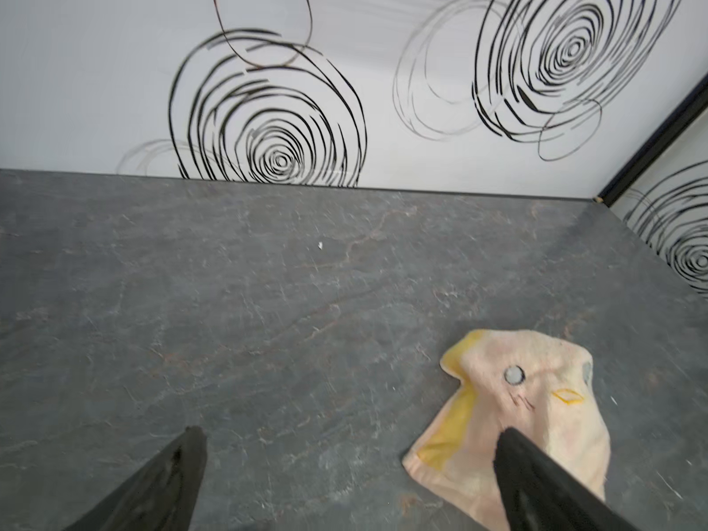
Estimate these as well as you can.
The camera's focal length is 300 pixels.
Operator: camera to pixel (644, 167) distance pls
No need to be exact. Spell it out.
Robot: six hundred fifty-seven millimetres
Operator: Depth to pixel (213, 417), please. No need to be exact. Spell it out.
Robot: two hundred sixty-nine millimetres
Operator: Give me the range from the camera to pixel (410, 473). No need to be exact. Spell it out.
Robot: two hundred sixty-three millimetres
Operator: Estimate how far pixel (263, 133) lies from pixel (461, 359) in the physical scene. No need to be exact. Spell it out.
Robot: four hundred twenty-eight millimetres
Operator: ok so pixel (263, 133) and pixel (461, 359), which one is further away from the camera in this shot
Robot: pixel (263, 133)
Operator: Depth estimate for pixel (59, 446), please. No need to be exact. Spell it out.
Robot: two hundred thirty-five millimetres
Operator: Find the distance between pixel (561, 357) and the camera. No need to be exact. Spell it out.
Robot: two hundred sixty-nine millimetres
